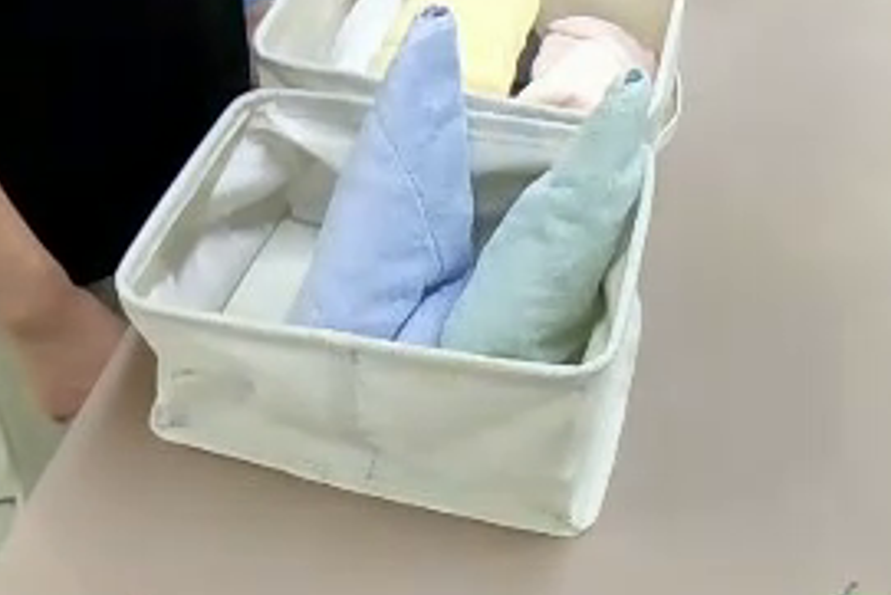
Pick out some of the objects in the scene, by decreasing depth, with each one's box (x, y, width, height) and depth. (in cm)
pink pillow: [516, 16, 142, 99], 83.2 cm
white fabric storage basket: [115, 89, 536, 447], 78.8 cm
light green pillow: [441, 72, 210, 293], 67.7 cm
blue pillow: [289, 7, 184, 338], 67.6 cm

